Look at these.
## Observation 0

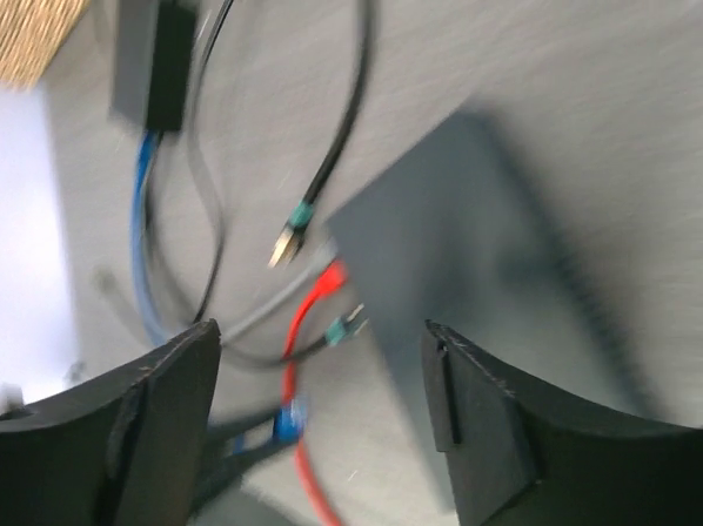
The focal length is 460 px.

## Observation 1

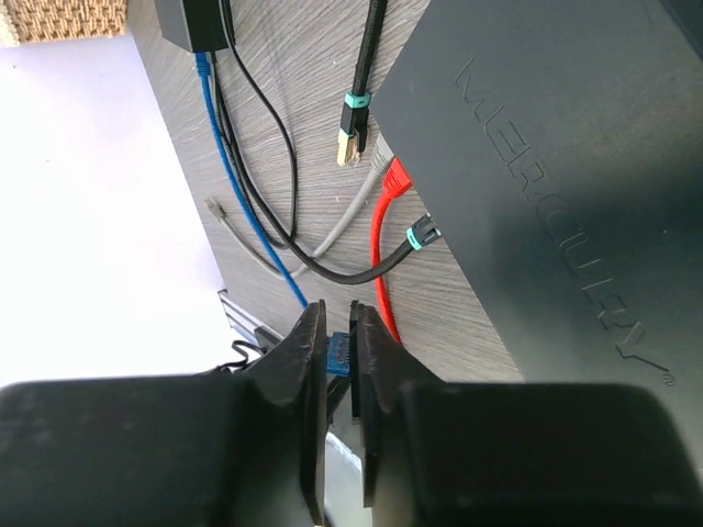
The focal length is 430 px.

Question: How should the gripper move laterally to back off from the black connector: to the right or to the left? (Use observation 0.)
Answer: right

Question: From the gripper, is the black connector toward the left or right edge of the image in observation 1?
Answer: left

